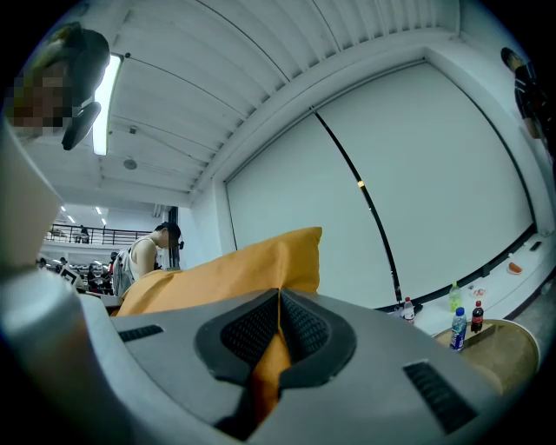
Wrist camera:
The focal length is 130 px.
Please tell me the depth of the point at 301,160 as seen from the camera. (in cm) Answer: 126.2 cm
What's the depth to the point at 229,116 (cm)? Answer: 134.2 cm
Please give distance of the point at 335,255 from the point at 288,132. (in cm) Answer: 145.9 cm
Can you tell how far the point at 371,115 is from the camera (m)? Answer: 0.841 m
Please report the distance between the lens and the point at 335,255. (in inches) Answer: 40.3 in
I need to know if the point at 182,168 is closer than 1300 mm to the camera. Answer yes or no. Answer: no
